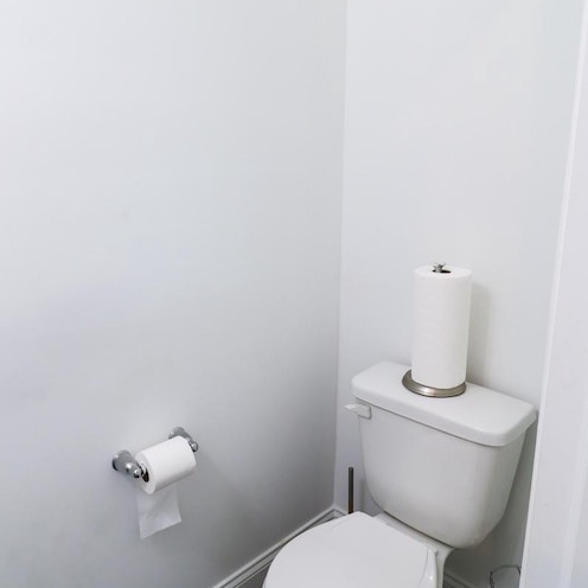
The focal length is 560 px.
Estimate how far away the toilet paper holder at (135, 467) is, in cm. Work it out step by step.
Edge pixels: (117, 472), (194, 439)
Real size: about 19.5 cm
Size in pixels = sqrt((194 - 117)^2 + (472 - 439)^2) = 84 px
Distance = focal length * real size / size in pixels = 560 * 19.5 / 84 = 130.0 cm
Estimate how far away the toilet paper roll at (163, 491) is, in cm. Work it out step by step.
Edge pixels: (172, 433), (172, 527)
Real size: about 22.3 cm
Size in pixels = 527 - 433 = 94 px
Distance = focal length * real size / size in pixels = 560 * 22.3 / 94 = 132.9 cm
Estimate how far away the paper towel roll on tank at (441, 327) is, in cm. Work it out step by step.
Edge pixels: (444, 264), (437, 389)
Real size: about 30.4 cm
Size in pixels = sqrt((444 - 437)^2 + (389 - 264)^2) = 125 px
Distance = focal length * real size / size in pixels = 560 * 30.4 / 125 = 136.2 cm
